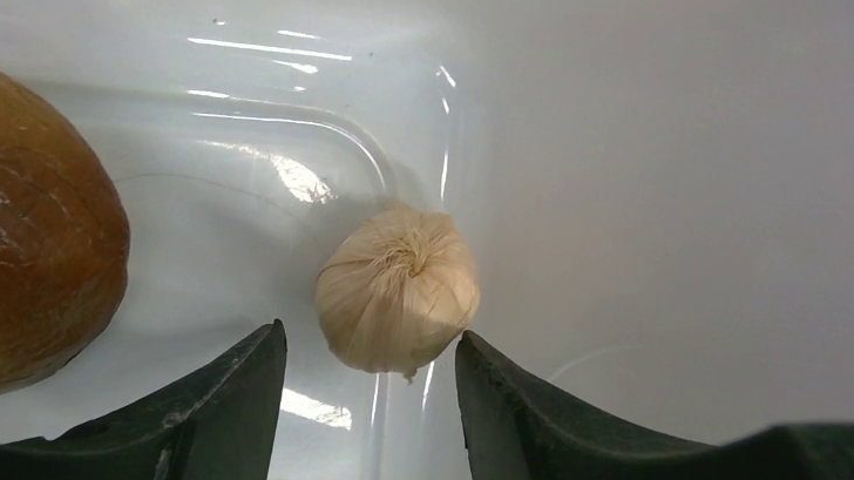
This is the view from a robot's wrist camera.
Q: So how far away from us is the beige garlic-like bulb in this picture, in inches? Round it.
A: In camera coordinates, the beige garlic-like bulb has a depth of 5 inches.
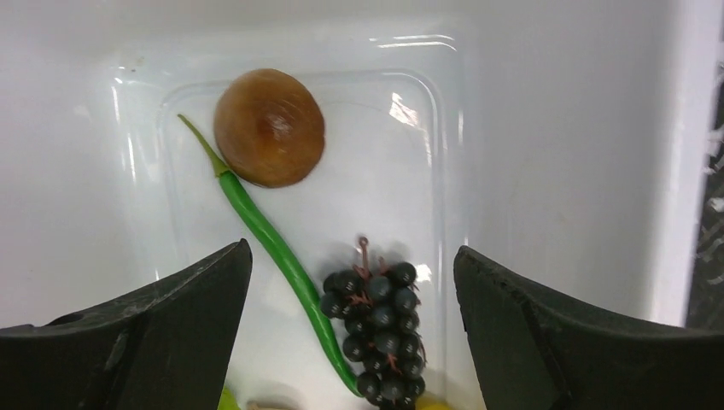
Q: So how far away from us is the brown round food in this picture, in inches? Round it.
A: In camera coordinates, the brown round food has a depth of 9 inches.
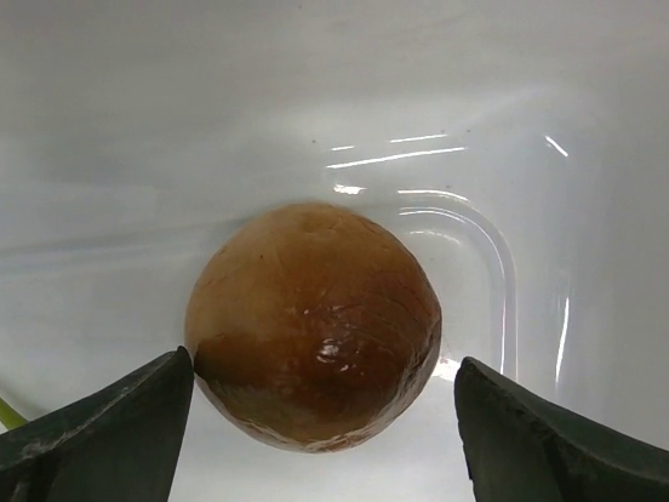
Q: So how far away from us is the brown round food in this picture, in inches? Round it.
A: In camera coordinates, the brown round food has a depth of 5 inches.
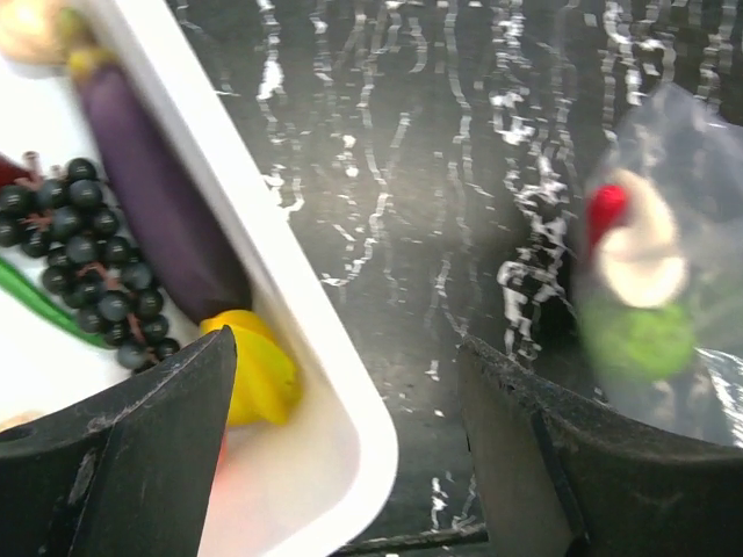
Q: So how far away from us is the garlic bulb at 24,35 in this picture, in inches? Round it.
A: In camera coordinates, the garlic bulb at 24,35 has a depth of 11 inches.
